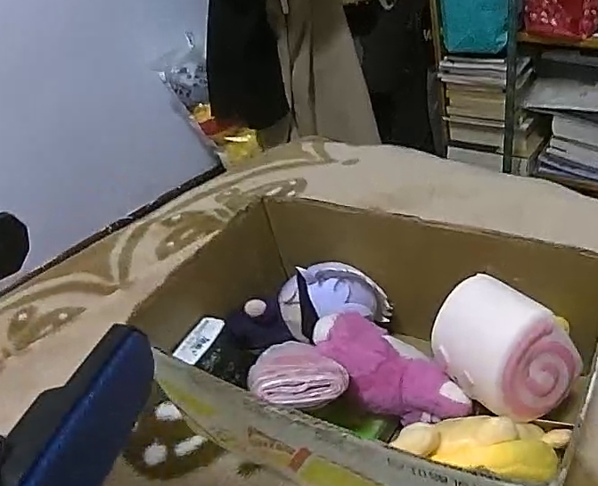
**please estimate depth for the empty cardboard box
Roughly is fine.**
no empty cardboard box visible

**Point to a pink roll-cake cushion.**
(507, 348)

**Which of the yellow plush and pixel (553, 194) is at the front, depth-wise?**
the yellow plush

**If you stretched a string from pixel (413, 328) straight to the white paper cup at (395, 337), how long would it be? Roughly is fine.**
not in the image

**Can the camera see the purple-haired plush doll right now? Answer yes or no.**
yes

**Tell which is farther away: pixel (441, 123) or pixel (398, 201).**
pixel (441, 123)

